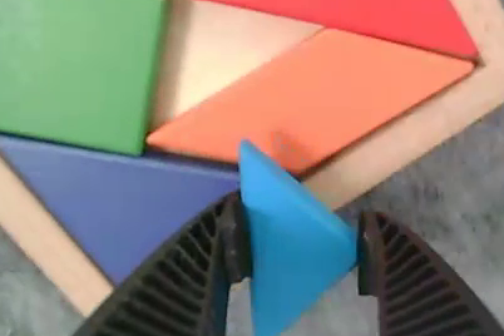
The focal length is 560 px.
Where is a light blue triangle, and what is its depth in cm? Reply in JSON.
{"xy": [288, 246], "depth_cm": 12.1}
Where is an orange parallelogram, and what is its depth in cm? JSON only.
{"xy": [322, 100], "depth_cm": 12.7}
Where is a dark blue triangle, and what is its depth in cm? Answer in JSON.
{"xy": [108, 194], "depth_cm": 12.8}
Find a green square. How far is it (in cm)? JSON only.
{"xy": [70, 58], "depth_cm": 11.9}
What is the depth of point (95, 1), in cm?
11.6
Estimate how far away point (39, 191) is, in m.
0.126
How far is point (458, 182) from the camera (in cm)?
14.4
